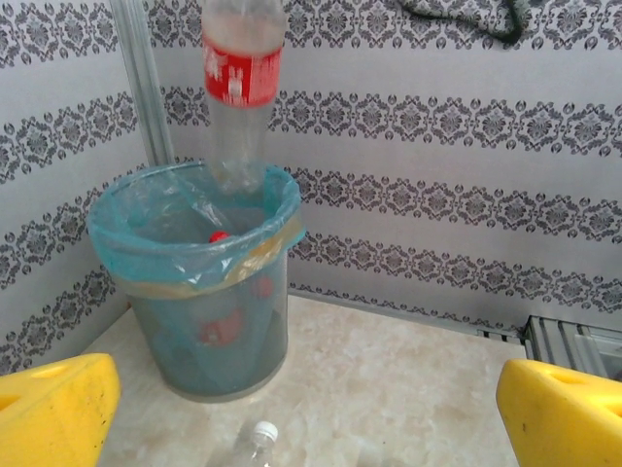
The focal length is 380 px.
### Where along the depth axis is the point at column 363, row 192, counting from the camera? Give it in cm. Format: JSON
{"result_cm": 67.5}

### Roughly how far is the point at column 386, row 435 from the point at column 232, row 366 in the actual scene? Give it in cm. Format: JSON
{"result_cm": 22.6}

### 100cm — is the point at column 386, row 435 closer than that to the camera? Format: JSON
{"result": true}

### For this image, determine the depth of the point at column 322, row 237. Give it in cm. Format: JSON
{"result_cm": 75.5}

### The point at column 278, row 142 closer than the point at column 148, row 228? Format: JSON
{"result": false}

